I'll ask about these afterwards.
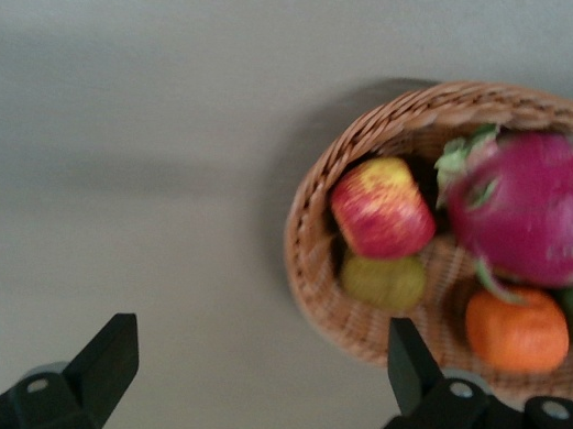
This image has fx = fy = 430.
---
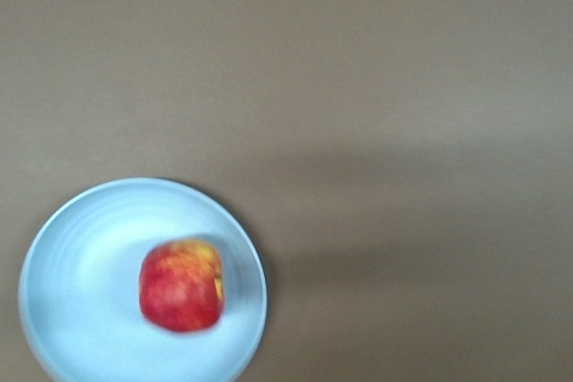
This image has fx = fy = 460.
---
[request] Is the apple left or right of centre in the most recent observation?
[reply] left
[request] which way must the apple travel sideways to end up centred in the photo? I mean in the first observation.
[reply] left
